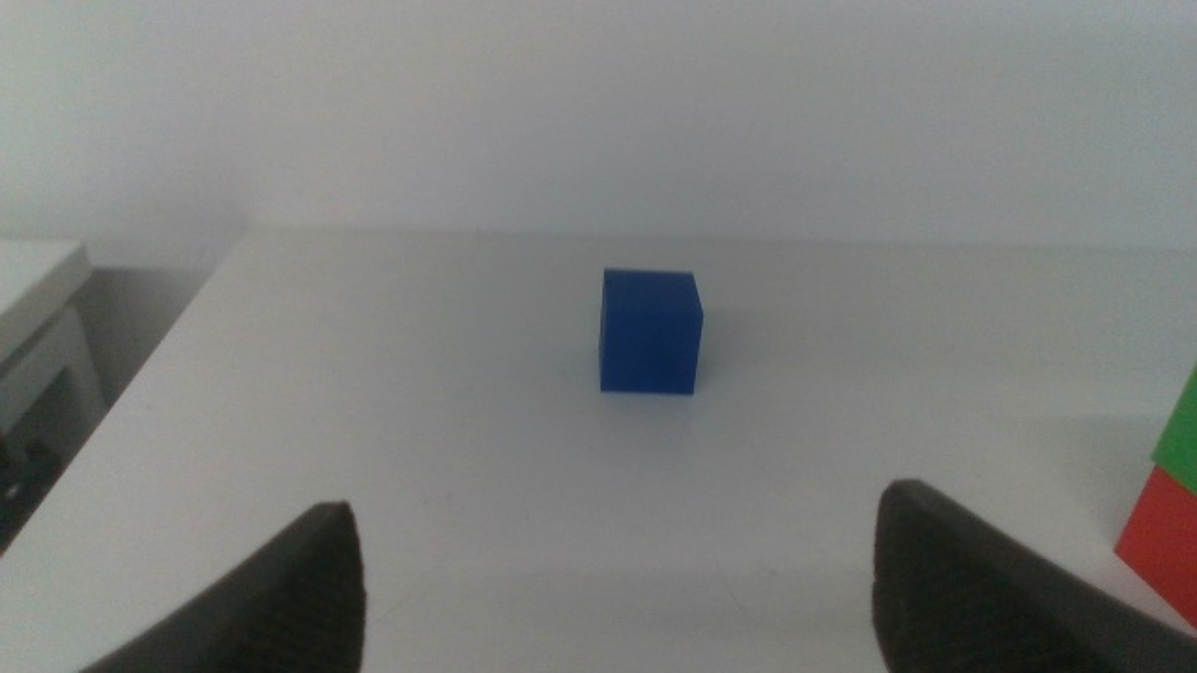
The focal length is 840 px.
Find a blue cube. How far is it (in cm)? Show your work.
Pixel: (649, 333)
Edges: (648, 391), (653, 271)
Size in the image = sqrt((653 - 648)**2 + (391 - 271)**2) = 120 px
Actual size ~ 6.7 cm
Depth = focal length * actual size / size in the image = 840 * 6.7 / 120 = 46.9 cm
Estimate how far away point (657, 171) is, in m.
0.629
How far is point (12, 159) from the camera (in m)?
0.611
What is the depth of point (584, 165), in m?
0.625
